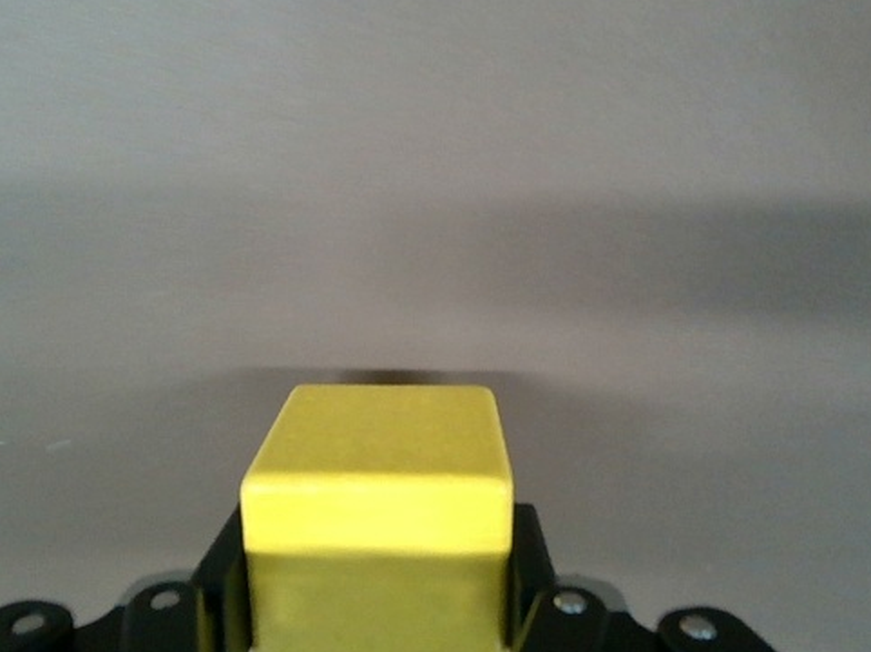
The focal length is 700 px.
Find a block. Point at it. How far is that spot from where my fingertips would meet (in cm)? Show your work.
Where the fingertips would meet: at (391, 542), depth ≈ 16.4 cm
Block: at (379, 488), depth ≈ 13.1 cm
Ahead = object depth - fingertip depth = 13.1 - 16.4 = -3.3 cm
Right of the fingertips ≈ 0.0 cm
Down from the fingertips ≈ -2.2 cm
Distance = √(ahead² + right² + down²) = √((-3.3)² + 0.0² + (-2.2)²) = 4.0 cm
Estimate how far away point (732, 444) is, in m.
0.21
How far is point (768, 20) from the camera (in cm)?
18.1
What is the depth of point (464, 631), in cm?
13.5
